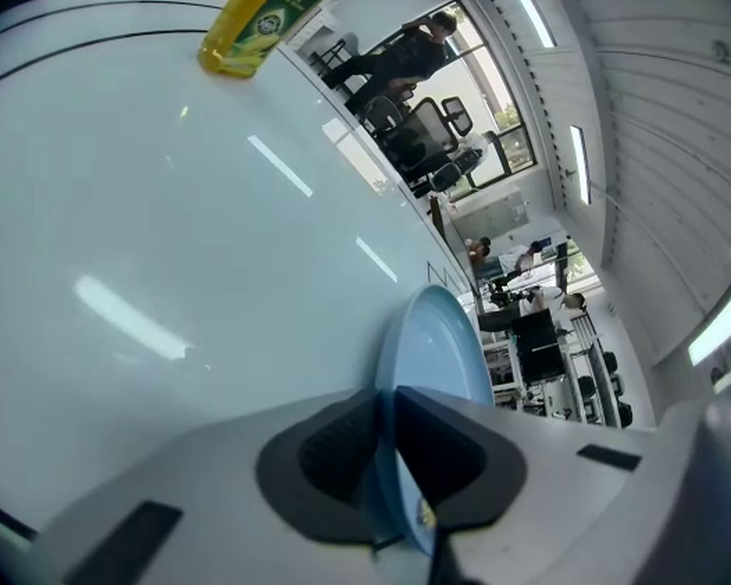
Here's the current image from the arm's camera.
Input: Estimate the camera's range to point (225, 122). (in inches) Tell me briefly.
Output: I'd say 4.1 in.
Input: How far off is point (457, 293) from whoever took this picture? (in inches) Tell me briefly.
Output: Roughly 16.1 in from the viewpoint.
Input: Work out how far point (478, 207) is from point (202, 398). (in inches) Tell me briefly.
Output: About 186.9 in.
Input: which one closer to camera, point (202, 398) or point (478, 207)? Tell me briefly.
Output: That's point (202, 398).
Input: Distance from point (225, 122) to point (223, 209)? (in inches) Tell me briefly.
Output: It comes to 2.9 in.
